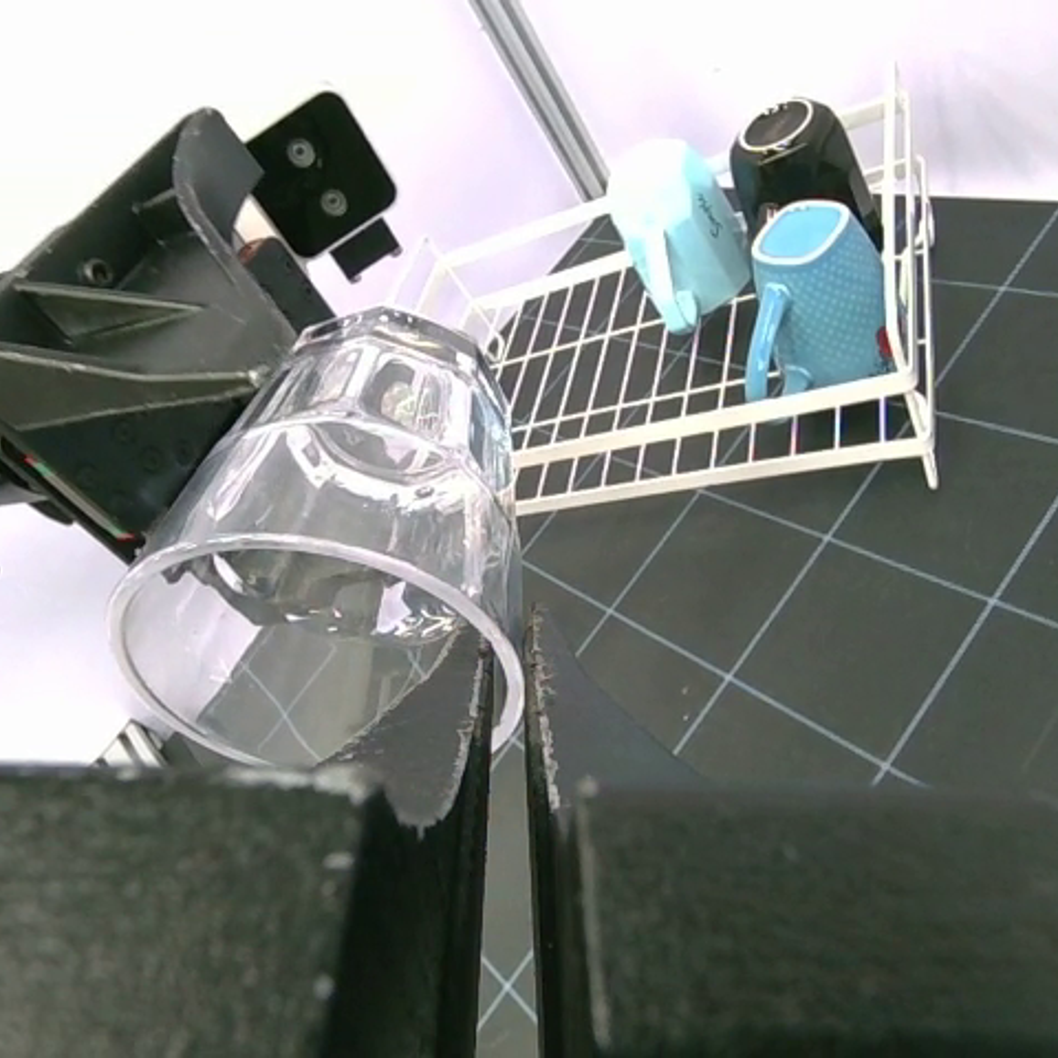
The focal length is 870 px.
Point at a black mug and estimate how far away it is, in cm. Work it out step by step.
Pixel: (794, 153)
Edges: (739, 207), (859, 167)
Size in the image = sqrt((859 - 739)^2 + (207 - 167)^2) = 126 px
Physical size: about 7.5 cm
Distance from the camera = focal length * physical size / size in the image = 870 * 7.5 / 126 = 51.8 cm
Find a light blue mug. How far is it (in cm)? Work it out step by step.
Pixel: (677, 221)
Edges: (637, 149), (719, 305)
Size in the image = sqrt((719 - 637)^2 + (305 - 149)^2) = 176 px
Physical size: about 12.4 cm
Distance from the camera = focal length * physical size / size in the image = 870 * 12.4 / 176 = 61.3 cm
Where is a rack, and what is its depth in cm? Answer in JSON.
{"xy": [627, 408], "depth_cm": 67.5}
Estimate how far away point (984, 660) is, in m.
0.445
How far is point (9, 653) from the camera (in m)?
0.718
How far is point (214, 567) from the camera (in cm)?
15.1
